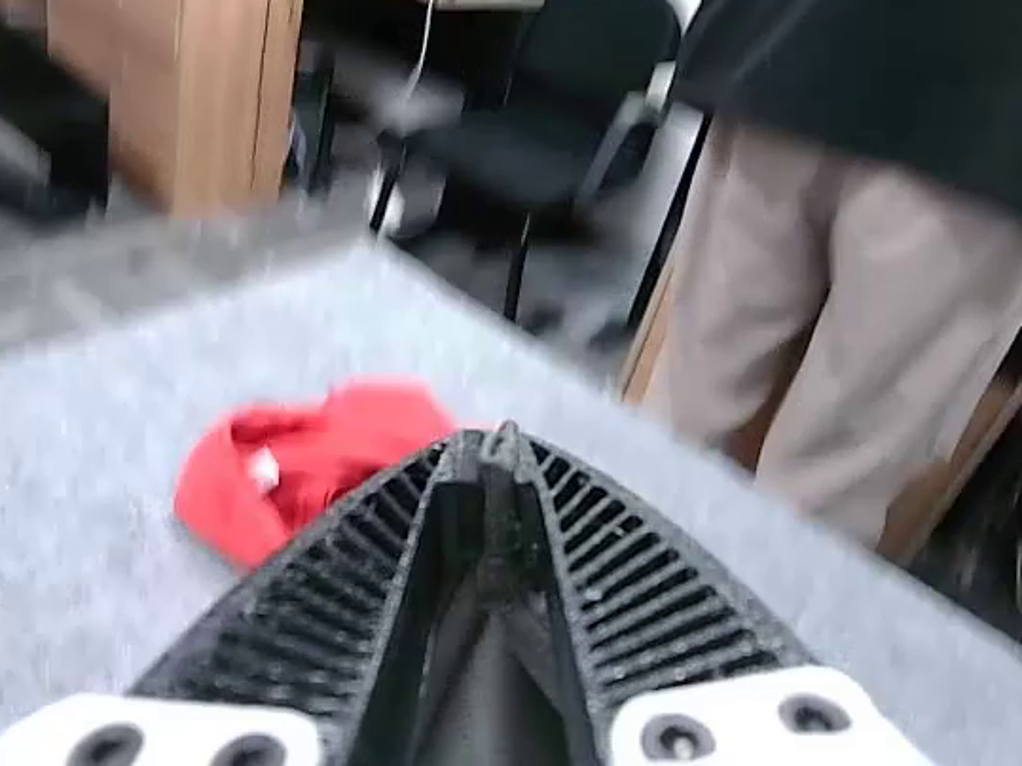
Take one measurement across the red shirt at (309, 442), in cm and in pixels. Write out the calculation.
Actual size ≈ 18.1 cm
Endpoints: (186, 526), (403, 380)
Size in pixels = √((403 - 186)² + (526 - 380)²) = 262 px
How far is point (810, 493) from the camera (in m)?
0.860
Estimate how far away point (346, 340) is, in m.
0.676
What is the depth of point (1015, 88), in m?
0.607
